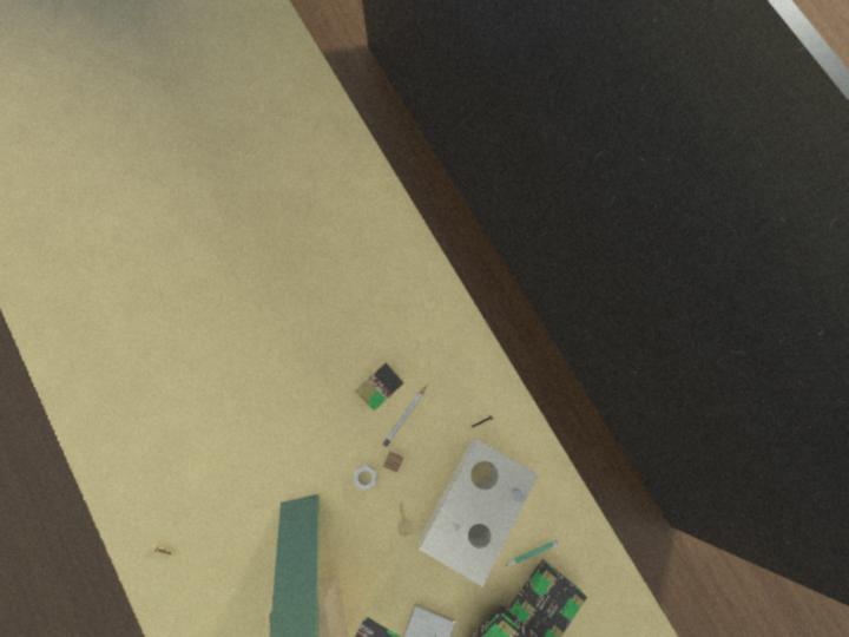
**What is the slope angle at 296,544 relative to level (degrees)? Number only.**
45

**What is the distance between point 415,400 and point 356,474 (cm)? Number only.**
13.9

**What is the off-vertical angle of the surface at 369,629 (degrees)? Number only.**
90

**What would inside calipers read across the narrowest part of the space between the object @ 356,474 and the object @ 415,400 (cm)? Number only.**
3.7

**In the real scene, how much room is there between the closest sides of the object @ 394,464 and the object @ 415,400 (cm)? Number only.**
0.7

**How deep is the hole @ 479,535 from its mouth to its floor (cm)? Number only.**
5.9

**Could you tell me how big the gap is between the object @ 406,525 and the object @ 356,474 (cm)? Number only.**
4.5

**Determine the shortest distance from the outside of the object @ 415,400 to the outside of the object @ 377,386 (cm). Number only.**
2.6

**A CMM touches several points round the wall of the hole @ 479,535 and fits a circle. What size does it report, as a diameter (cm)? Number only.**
3.2

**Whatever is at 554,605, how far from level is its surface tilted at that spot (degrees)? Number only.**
0

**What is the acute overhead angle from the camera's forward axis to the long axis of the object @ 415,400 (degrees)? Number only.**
31

